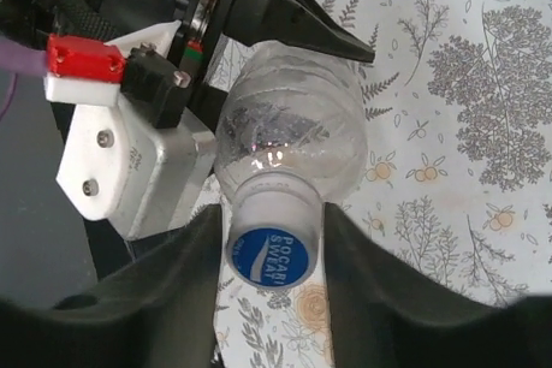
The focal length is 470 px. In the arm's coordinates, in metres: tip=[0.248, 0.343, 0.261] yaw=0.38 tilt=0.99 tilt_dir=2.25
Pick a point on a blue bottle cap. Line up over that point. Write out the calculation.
Blue bottle cap: pixel (269, 256)
Spot straight below the gripper: (272, 213)
Error right in the image ≈ 0.000 m
Error up in the image ≈ -0.013 m
Image right, in the arm's axes = (cos(yaw), sin(yaw)) = (cos(0.38), sin(0.38)) = (0.929, 0.371)
Image up, in the arm's axes = (-sin(yaw), cos(yaw)) = (-0.371, 0.929)
Move = error right * image right + error up * image up = 0.000 * (0.929, 0.371) + (-0.013) * (-0.371, 0.929) = (0.005, -0.012) m
Goal = tip + move = (0.248, 0.343) + (0.005, -0.012) = (0.253, 0.331) m
Distance to move = sqrt(0.005^2 + (-0.012)^2) = 0.013 m
Lined up to begin with (within 0.02 m)? 0.013 < 0.02, so yes
